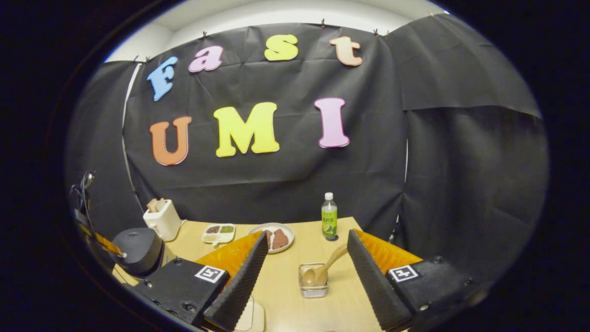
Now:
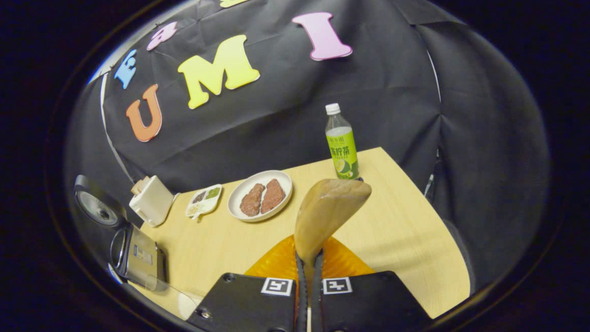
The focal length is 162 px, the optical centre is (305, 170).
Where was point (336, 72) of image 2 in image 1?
[333, 157]
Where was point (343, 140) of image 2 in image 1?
[331, 214]
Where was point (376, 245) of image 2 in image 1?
[343, 269]
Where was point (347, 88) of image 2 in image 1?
[338, 171]
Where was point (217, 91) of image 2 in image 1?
[243, 150]
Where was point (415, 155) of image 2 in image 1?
[379, 221]
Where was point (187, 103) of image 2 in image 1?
[215, 150]
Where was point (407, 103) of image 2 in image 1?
[378, 183]
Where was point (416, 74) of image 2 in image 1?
[391, 161]
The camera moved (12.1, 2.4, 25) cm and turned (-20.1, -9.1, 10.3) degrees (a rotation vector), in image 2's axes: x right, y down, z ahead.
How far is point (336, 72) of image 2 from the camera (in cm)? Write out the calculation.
Match in image 1: (333, 157)
Lens distortion: too large to triangulate
Depth by eye ≈ 48.0 cm
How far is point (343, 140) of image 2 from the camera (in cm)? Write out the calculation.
Match in image 1: (331, 214)
Lens distortion: too large to triangulate
Depth by eye ≈ 32.7 cm
